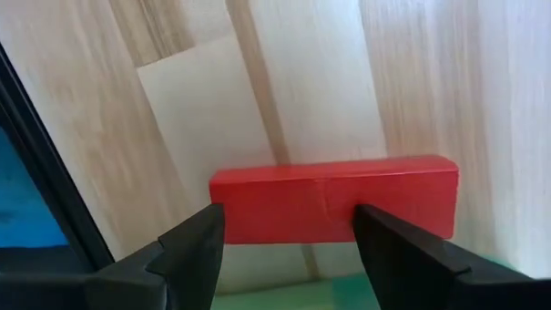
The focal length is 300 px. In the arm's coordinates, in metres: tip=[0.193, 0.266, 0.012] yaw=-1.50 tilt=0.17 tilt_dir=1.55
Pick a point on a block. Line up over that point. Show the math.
Block: at (333, 201)
Spot straight below the gripper: (295, 214)
Error right in the picture ≈ 0.014 m
Error up in the picture ≈ 0.007 m
Picture right, in the arm's axes = (cos(yaw), sin(yaw)) = (cos(-1.50), sin(-1.50)) = (0.071, -0.997)
Picture up, in the arm's axes = (-sin(yaw), cos(yaw)) = (0.997, 0.071)
Move = error right * picture right + error up * picture up = 0.014 * (0.071, -0.997) + 0.007 * (0.997, 0.071) = (0.008, -0.013) m
Goal = tip + move = (0.193, 0.266) + (0.008, -0.013) = (0.201, 0.253) m
Distance to move = sqrt(0.008^2 + (-0.013)^2) = 0.015 m
Already lined up (within 0.02 m)? 0.015 < 0.02, so yes
